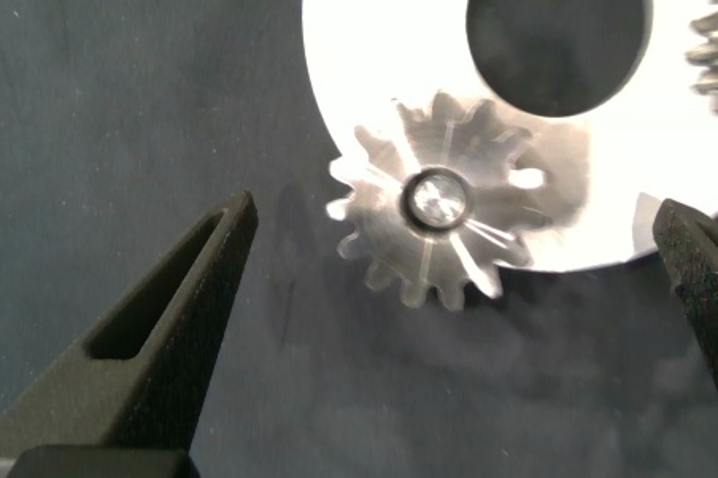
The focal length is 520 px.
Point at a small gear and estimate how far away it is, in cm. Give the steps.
Pixel: (439, 210)
Opposite edges: (357, 228), (543, 174)
Span in pixels = √((543 − 357)² + (228 − 174)²) = 194 px
Physical span ≈ 4.2 cm
Distance from the camera = focal length × physical span ÷ span in pixels = 520 × 4.2 ÷ 194 = 11.3 cm
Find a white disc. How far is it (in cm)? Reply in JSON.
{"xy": [647, 150], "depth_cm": 14.4}
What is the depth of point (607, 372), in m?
0.162
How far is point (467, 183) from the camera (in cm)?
10.8
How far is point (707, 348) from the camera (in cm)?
10.1
